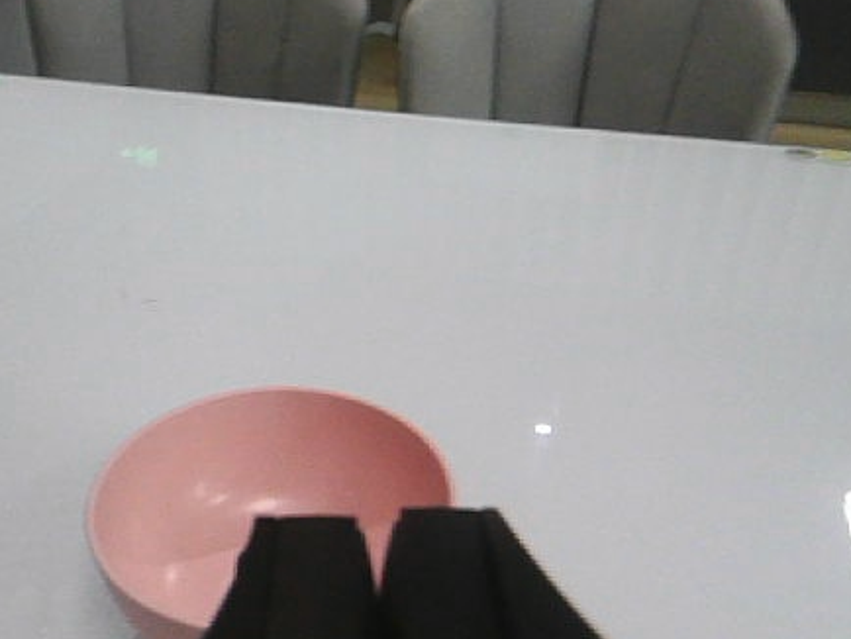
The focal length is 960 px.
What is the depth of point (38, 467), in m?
0.449
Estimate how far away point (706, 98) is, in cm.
111.9
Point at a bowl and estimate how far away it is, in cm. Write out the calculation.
Location: (179, 496)
Edges: (93, 545), (432, 445)
Size in the image = √((432 - 93)² + (545 - 445)²) = 353 px
Physical size ≈ 13.0 cm
Distance = focal length · physical size / size in the image = 960 · 13.0 / 353 = 35.4 cm
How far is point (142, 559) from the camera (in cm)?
36.8
